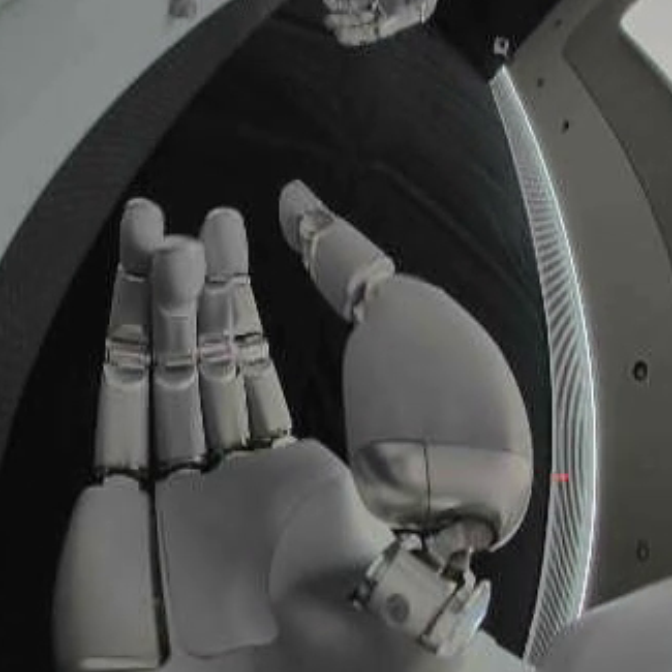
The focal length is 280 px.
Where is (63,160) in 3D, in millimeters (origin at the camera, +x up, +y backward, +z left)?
(99, -125, 204)

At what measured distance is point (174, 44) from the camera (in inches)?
7.57

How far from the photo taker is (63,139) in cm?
11.4

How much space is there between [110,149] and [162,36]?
10.5 cm

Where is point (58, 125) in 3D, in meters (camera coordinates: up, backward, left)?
(0.108, -0.102, 0.186)

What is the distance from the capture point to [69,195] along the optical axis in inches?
5.99

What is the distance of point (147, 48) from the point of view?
0.154 m

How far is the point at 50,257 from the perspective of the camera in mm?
155

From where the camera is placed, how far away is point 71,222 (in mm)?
169

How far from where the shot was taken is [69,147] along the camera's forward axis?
12.5cm

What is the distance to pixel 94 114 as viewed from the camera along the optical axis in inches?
5.32

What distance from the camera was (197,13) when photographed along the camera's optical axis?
19.4cm

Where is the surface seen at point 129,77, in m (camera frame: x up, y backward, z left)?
(0.177, -0.153, 0.177)
